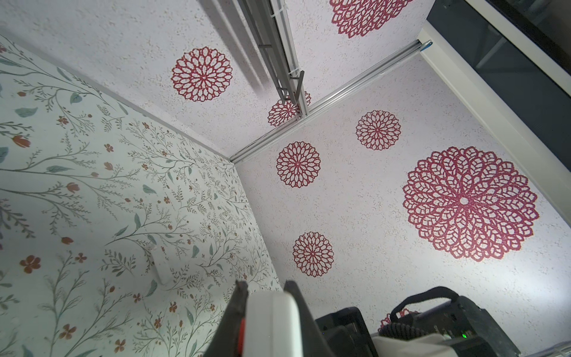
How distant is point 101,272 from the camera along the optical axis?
27.1 cm

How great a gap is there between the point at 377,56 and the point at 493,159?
555 millimetres

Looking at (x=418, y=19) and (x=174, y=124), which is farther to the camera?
(x=418, y=19)

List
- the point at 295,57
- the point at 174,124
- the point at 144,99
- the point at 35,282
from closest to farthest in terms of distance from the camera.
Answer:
the point at 35,282 < the point at 144,99 < the point at 295,57 < the point at 174,124

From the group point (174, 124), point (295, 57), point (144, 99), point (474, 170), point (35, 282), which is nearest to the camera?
point (35, 282)

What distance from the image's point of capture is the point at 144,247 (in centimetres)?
34.7

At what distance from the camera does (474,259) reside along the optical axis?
2.271 feet

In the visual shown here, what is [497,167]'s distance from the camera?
2.354 ft

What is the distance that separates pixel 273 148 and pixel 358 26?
53.7cm

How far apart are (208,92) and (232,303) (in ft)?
2.09

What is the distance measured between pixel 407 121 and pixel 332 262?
631mm

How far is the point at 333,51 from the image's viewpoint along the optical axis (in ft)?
2.26

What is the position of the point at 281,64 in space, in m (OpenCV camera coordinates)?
(0.031, -0.251, 0.477)

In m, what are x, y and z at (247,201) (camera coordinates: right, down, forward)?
(-0.095, 0.104, 0.906)

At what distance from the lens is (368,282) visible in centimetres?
77.4

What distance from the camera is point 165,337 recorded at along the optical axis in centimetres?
30.7

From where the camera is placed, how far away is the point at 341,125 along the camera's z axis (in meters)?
0.90

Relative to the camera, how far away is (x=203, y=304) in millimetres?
406

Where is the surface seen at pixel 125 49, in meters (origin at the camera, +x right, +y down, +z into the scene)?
(-0.306, -0.256, 0.427)

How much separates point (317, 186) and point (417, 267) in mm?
456

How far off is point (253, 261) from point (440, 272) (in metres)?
0.67

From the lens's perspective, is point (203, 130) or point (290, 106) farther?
point (290, 106)
